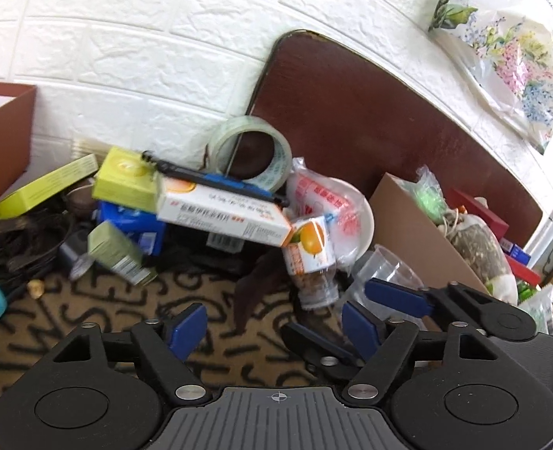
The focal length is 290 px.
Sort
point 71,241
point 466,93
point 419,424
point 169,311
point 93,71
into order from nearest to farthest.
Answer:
point 419,424
point 71,241
point 169,311
point 93,71
point 466,93

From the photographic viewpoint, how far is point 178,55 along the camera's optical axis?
0.28 meters

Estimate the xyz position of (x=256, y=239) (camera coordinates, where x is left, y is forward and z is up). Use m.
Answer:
(0.016, 0.242, -0.012)

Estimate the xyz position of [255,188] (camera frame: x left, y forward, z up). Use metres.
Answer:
(0.019, 0.268, 0.033)

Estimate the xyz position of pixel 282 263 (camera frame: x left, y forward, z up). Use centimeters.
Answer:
(-0.6, 28.7, -3.7)

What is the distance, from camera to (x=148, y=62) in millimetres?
272

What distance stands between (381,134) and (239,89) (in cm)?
19.9

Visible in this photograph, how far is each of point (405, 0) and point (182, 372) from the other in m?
0.45

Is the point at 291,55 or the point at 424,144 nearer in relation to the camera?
the point at 291,55

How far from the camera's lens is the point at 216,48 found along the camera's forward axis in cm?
28.4

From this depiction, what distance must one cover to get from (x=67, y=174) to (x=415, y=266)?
38.9cm

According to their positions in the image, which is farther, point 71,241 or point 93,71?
point 93,71

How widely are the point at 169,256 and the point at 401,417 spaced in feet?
0.84

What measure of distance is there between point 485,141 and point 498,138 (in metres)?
0.05

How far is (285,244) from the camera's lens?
25.7cm

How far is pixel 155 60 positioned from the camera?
10.74 inches

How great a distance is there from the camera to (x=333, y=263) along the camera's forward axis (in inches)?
10.76

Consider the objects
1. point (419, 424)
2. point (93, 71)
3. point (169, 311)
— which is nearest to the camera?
point (419, 424)

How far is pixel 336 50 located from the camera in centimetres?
29.9

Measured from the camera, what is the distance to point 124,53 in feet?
0.84

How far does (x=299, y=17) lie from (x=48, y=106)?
0.32 meters

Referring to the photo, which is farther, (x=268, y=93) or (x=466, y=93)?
(x=466, y=93)

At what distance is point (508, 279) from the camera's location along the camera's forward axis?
8.85 inches
